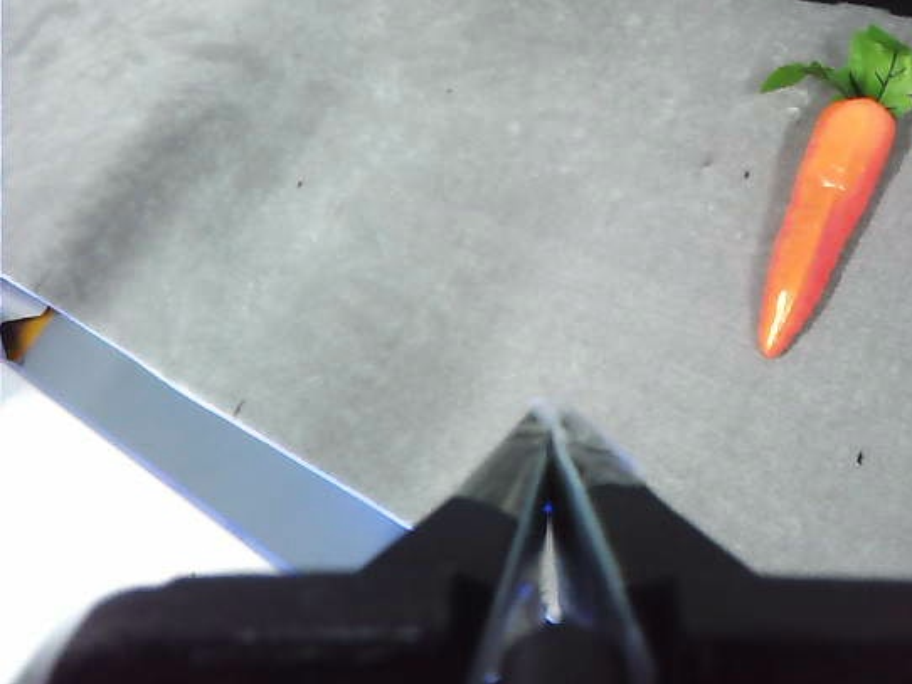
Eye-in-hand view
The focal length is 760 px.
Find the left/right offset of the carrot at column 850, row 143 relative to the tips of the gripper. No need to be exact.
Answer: Roughly 6 inches to the right.
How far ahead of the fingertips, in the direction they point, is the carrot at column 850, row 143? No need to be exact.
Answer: 10 inches ahead.
